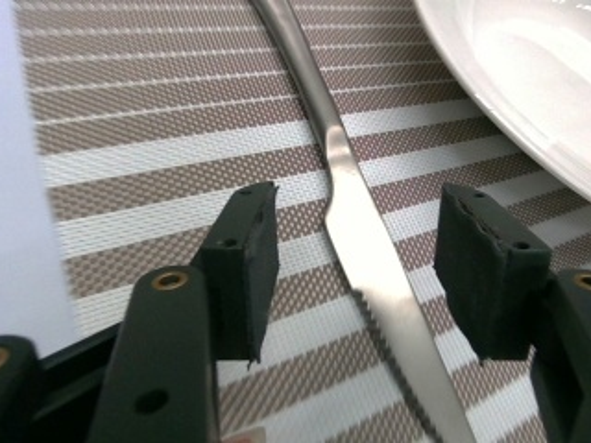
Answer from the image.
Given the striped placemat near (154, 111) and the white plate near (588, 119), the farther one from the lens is the white plate.
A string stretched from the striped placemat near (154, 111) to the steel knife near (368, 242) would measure 8 centimetres.
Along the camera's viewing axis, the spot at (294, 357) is 11 centimetres out.
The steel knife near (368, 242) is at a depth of 13 centimetres.
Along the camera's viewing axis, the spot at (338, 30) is 18 centimetres out.
